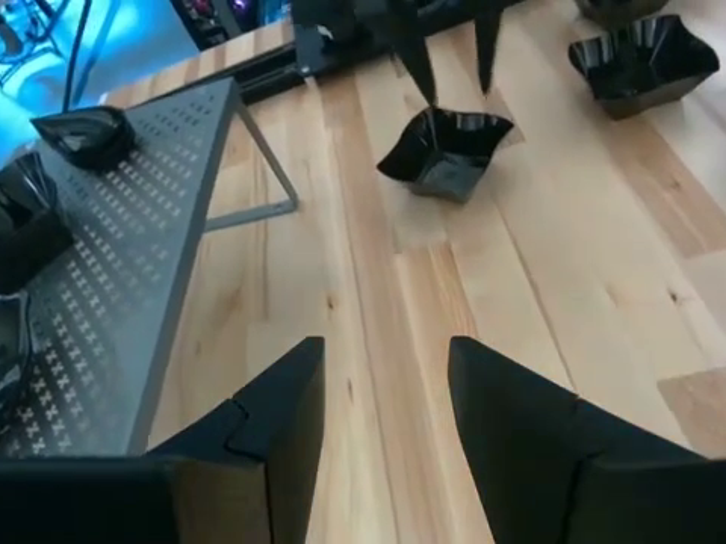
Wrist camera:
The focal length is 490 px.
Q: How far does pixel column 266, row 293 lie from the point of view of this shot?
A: 41.4 centimetres
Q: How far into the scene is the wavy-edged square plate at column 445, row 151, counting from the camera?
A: 42.9 centimetres
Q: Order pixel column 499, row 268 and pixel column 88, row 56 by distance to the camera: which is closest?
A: Pixel column 499, row 268
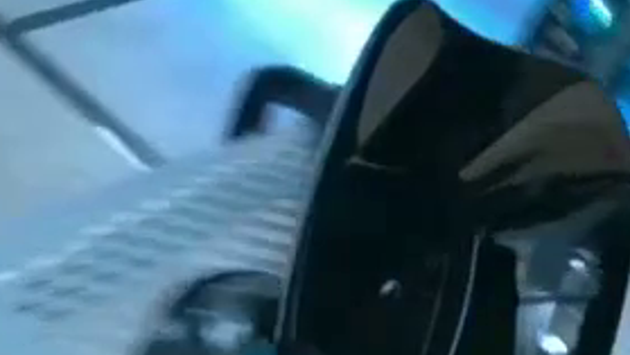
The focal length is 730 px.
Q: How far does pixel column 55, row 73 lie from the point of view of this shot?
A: 192.1 centimetres
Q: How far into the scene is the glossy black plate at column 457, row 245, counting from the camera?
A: 16.3 centimetres
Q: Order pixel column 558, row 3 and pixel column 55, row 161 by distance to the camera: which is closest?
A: Pixel column 55, row 161
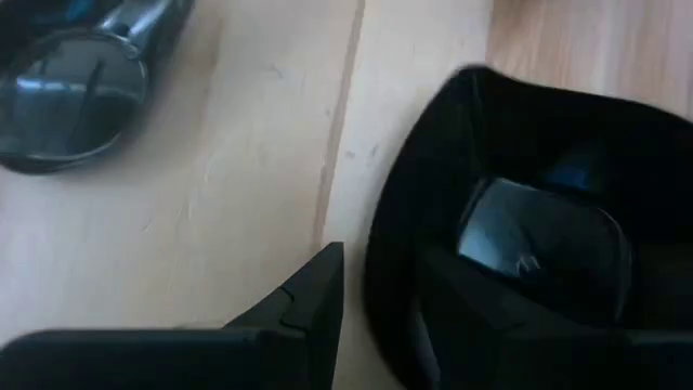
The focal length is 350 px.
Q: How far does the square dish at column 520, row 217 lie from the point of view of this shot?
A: 10.8 centimetres
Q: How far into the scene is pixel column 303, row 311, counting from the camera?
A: 6.4 centimetres
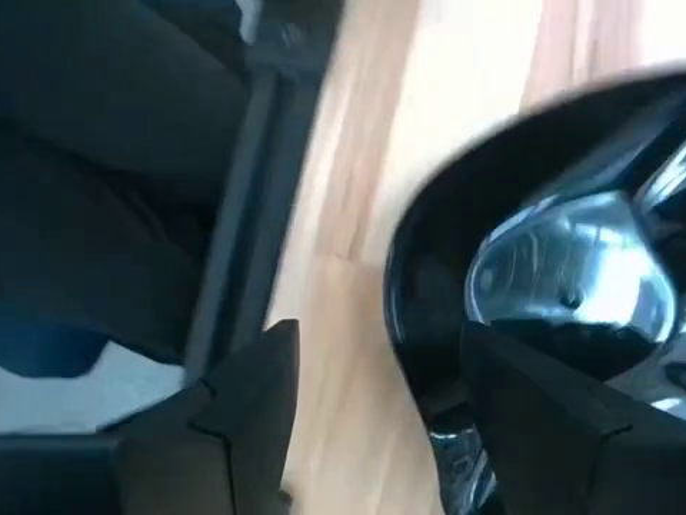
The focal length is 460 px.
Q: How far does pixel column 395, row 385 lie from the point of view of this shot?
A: 12.6 centimetres
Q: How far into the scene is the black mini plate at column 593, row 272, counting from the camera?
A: 10.7 centimetres
